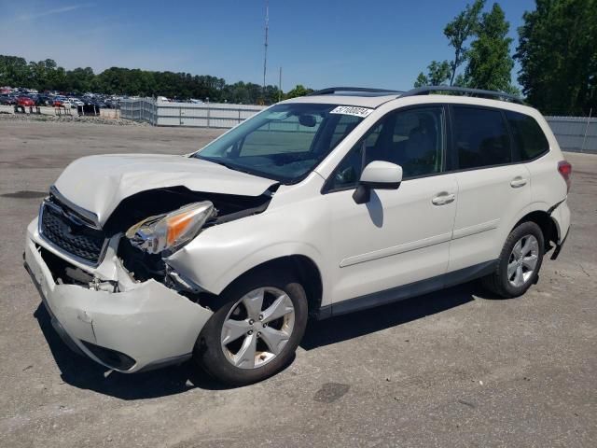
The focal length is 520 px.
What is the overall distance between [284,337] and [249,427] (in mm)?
635

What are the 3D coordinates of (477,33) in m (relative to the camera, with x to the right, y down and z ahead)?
(16.26, -17.37, 47.50)

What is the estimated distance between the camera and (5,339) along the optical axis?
12.1ft

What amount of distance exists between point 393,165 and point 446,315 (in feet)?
5.97

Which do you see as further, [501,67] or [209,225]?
[501,67]

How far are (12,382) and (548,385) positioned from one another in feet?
11.1

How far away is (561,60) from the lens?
48.2 metres

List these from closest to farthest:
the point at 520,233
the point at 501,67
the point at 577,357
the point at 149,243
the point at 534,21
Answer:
the point at 149,243 < the point at 577,357 < the point at 520,233 < the point at 501,67 < the point at 534,21

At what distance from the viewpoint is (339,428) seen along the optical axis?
287cm

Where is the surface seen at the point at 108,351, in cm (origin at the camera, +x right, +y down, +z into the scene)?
(-103, 69, 283)

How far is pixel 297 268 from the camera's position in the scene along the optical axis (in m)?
3.37

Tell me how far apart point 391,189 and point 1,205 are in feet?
21.6

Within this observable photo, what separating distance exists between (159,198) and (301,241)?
95 centimetres

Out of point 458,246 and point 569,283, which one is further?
point 569,283

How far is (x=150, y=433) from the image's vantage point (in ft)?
8.98

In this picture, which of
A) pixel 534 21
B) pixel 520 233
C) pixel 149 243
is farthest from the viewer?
pixel 534 21

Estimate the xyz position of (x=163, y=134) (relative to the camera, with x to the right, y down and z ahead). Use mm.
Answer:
(-6890, -4554, 26672)

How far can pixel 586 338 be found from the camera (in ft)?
13.9

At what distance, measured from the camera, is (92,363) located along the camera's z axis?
3.39 metres

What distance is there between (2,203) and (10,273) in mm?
3517

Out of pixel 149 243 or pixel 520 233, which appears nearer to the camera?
pixel 149 243

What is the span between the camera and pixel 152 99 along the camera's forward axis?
3691cm

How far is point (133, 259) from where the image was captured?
3.03 meters
